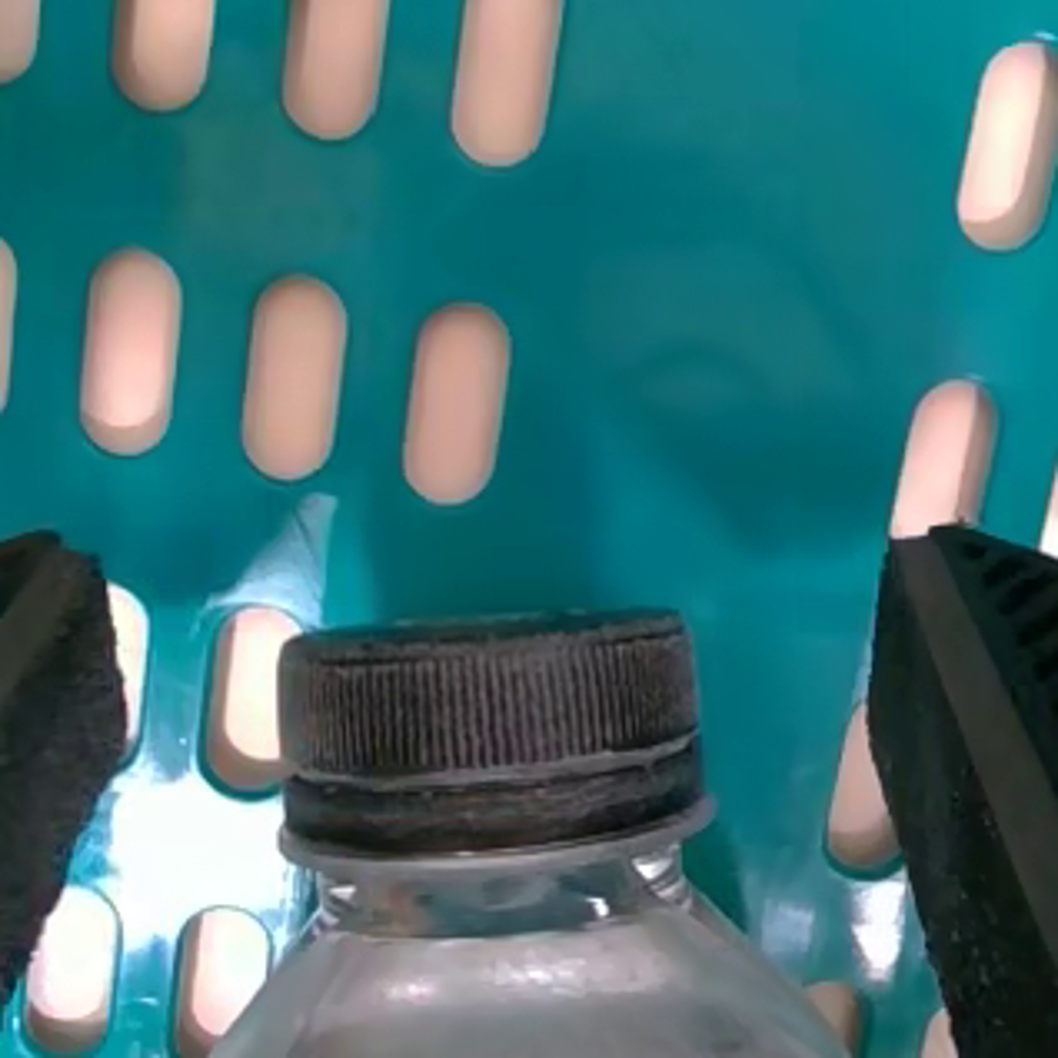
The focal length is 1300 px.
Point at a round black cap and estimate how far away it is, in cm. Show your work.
Location: (507, 730)
Edges: (285, 749), (697, 721)
Apparent size = √((697 - 285)² + (749 - 721)²) = 413 px
Actual size ≈ 3.6 cm
Depth = focal length · actual size / apparent size = 1300 · 3.6 / 413 = 11.3 cm
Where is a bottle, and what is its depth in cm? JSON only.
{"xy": [514, 1056], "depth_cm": 10.1}
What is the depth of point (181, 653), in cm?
14.6
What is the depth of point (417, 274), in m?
0.140
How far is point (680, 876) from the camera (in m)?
0.119
